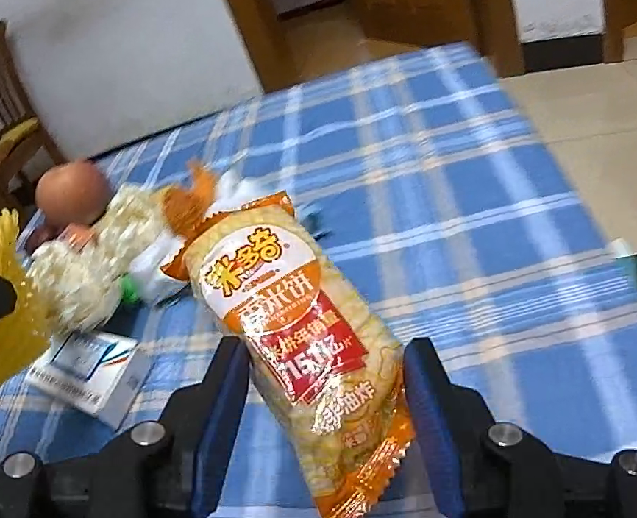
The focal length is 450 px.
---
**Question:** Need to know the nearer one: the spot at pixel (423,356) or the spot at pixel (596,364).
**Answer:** The spot at pixel (423,356)

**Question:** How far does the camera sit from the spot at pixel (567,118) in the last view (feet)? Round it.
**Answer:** 4 feet

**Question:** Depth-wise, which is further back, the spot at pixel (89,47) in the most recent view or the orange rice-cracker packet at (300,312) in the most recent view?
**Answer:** The spot at pixel (89,47) in the most recent view

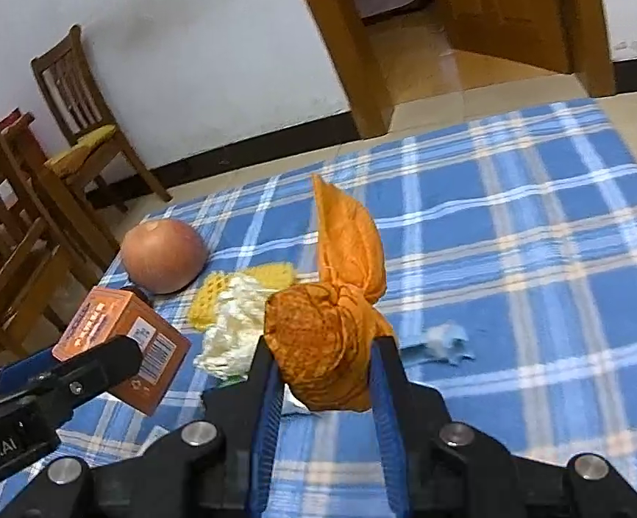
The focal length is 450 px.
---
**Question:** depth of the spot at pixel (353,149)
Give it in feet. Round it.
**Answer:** 5 feet

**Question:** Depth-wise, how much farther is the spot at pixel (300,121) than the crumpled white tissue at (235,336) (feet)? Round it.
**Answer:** 5 feet

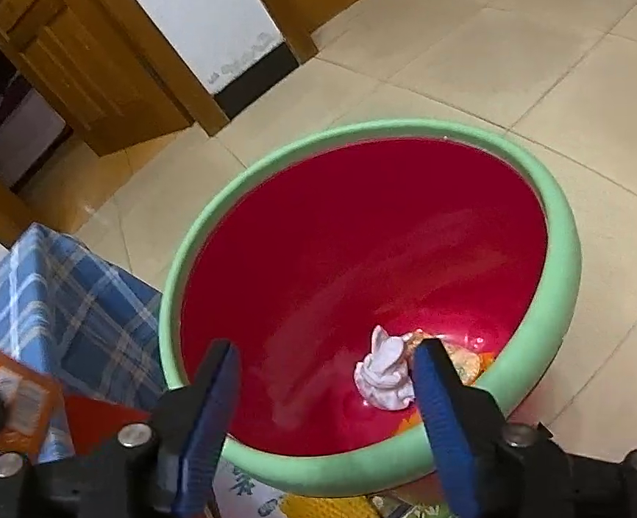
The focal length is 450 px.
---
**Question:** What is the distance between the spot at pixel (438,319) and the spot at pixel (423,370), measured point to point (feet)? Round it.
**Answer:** 1 foot

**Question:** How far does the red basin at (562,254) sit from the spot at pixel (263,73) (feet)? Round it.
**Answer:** 5 feet

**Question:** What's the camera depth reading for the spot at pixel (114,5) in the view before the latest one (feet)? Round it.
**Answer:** 5 feet

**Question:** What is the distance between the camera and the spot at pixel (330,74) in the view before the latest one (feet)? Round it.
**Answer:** 5 feet

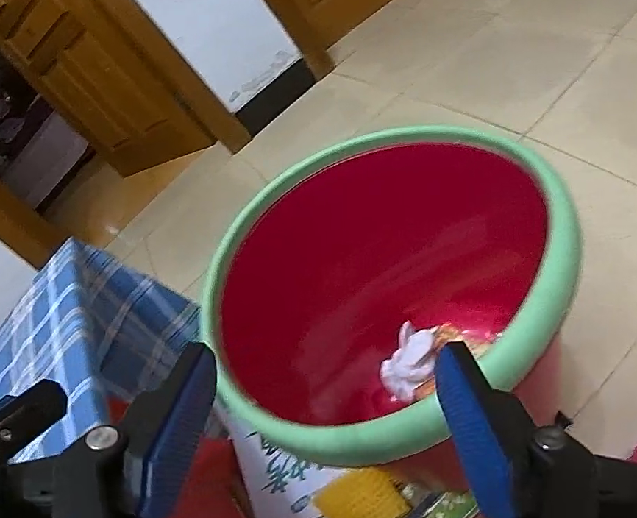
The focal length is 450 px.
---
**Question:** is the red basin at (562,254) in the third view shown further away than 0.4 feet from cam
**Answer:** Yes

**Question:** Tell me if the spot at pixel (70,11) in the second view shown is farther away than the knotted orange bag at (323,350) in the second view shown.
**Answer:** Yes

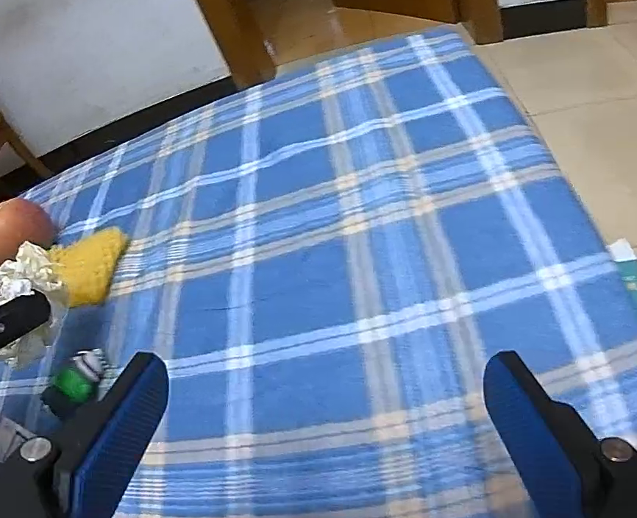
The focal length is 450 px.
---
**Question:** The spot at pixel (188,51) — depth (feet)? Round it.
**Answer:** 5 feet

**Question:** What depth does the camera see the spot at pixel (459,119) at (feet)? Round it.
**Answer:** 1 foot

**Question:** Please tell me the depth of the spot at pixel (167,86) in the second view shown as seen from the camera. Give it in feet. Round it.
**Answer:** 6 feet

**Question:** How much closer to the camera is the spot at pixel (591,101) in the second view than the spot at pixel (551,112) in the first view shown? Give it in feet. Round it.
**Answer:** 3 feet

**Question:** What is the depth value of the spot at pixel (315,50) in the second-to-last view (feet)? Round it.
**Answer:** 5 feet

